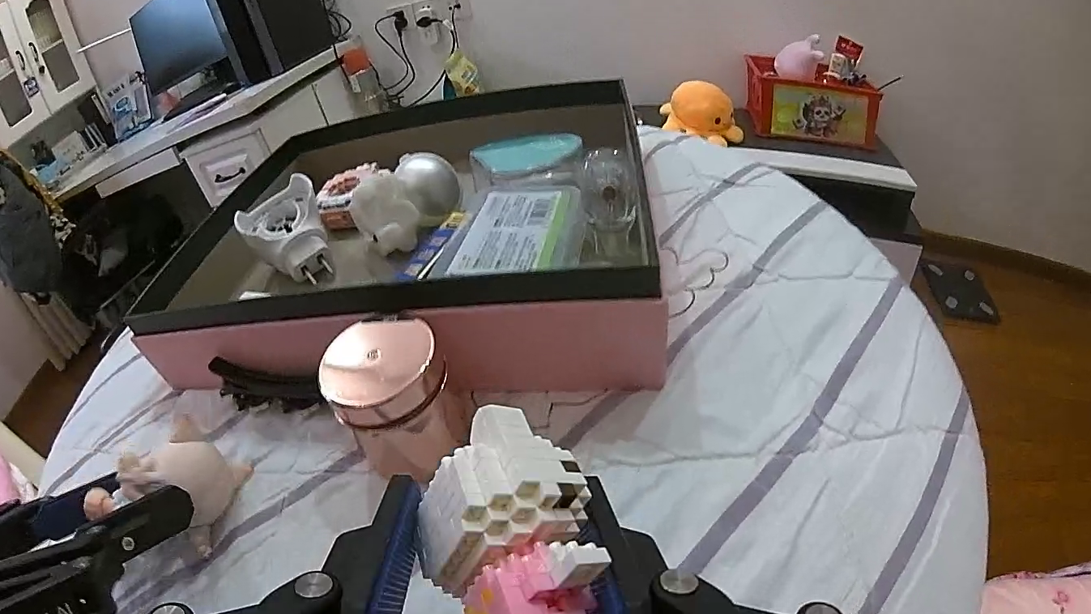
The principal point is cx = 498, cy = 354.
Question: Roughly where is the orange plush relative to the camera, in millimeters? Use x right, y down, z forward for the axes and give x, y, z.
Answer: (452, -556, 908)

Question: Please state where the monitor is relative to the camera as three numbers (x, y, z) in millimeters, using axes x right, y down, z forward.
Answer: (-1057, -1127, 1125)

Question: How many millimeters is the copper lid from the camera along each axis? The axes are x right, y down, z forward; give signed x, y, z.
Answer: (-37, 1, 166)

